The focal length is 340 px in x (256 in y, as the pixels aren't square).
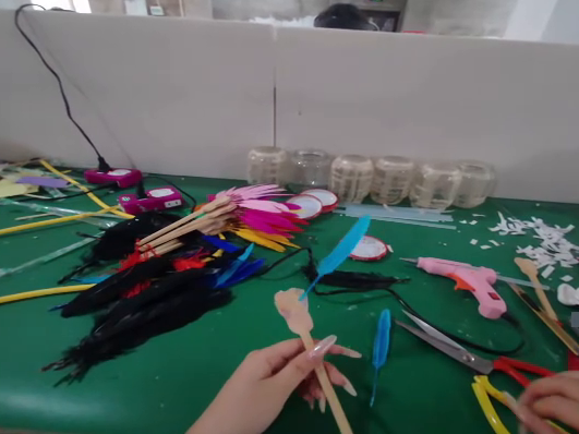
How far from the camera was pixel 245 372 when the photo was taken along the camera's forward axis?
0.923ft

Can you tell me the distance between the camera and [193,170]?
0.80 meters

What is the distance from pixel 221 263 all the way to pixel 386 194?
1.206ft

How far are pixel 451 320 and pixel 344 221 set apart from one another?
26.6 centimetres

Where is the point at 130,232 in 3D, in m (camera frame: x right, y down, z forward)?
(-0.232, 0.028, 0.532)

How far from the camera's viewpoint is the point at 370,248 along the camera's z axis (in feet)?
1.73

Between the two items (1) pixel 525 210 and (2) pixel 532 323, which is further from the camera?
(1) pixel 525 210

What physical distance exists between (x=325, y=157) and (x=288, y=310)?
44.7 centimetres

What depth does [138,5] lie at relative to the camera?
4.03 metres

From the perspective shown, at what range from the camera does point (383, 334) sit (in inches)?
14.72

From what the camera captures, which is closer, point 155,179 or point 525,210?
point 525,210

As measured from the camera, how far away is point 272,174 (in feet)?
2.22

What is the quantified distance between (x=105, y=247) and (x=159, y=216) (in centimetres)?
10.0

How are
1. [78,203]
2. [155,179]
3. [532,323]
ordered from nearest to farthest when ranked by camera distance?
[532,323]
[78,203]
[155,179]

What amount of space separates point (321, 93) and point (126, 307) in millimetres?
558

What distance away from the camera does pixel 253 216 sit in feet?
1.75

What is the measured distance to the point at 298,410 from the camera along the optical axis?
289 mm

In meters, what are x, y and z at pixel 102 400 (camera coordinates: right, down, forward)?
(-0.157, 0.205, 0.325)

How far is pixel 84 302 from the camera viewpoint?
1.375ft

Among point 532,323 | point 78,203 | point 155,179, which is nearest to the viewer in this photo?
point 532,323

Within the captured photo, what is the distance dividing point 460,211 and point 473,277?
27.4 centimetres

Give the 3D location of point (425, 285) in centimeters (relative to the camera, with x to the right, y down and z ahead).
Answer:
(18.4, 12.0, 45.8)
